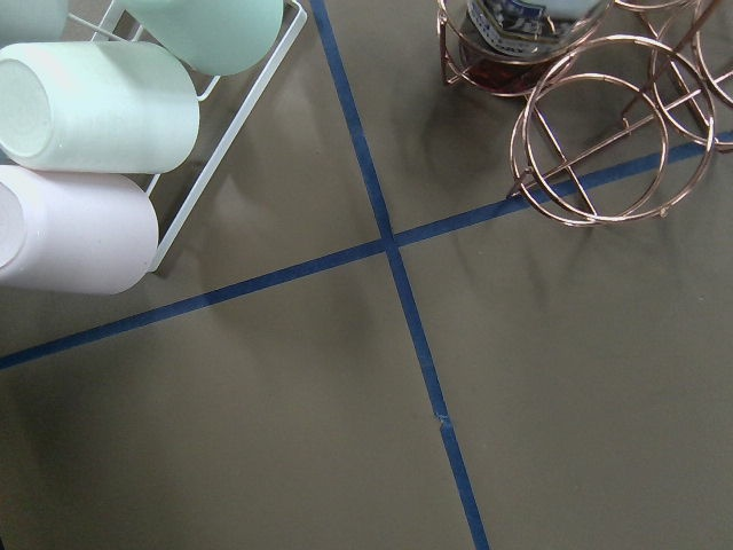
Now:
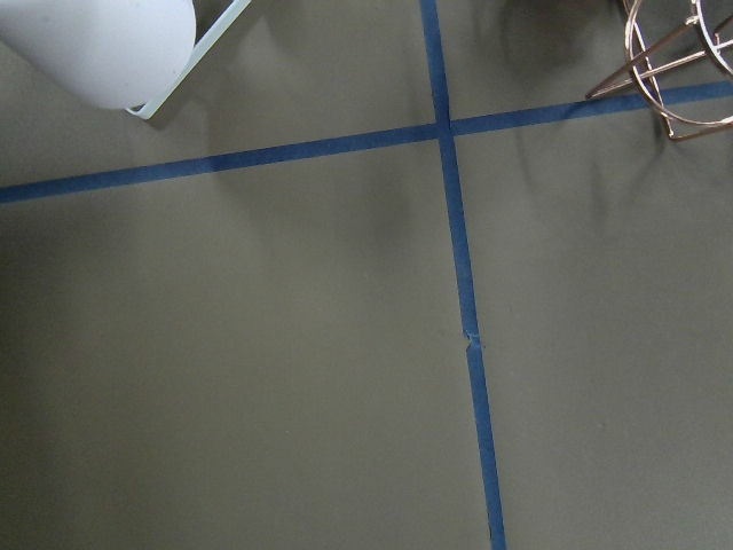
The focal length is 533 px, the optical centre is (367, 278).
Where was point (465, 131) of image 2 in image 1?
[407, 241]
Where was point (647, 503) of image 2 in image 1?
out of view
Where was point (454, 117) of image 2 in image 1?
[395, 231]
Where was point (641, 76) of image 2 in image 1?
[557, 169]
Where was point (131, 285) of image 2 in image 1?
[160, 404]
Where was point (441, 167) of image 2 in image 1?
[392, 275]
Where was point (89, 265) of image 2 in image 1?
[127, 391]
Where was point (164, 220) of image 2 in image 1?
[177, 349]
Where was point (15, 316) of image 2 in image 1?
[80, 437]
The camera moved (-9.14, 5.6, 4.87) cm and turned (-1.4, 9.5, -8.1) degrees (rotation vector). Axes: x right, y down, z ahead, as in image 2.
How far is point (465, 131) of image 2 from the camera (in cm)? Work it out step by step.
In image 1: (407, 241)
Lens distortion: small
Corrected for the turn = (407, 241) rotated by (1.4, -9.5, 8.1) degrees = (324, 228)
Shift in x = 324 - 465 = -141 px
Pixels from centre = 324 - 367 = -43 px
Depth = (focal length · move right - pixels from centre · move ahead) / shift = (533 · (-9.14) - (-43) · 4.87) / (-141) = (-4871.62 - (-209.41)) / (-141) = -4662.21 / (-141) = 33.1 cm
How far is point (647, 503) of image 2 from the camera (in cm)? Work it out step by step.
In image 1: out of view, so can't triangulate
Depth ≈ 35.4 cm
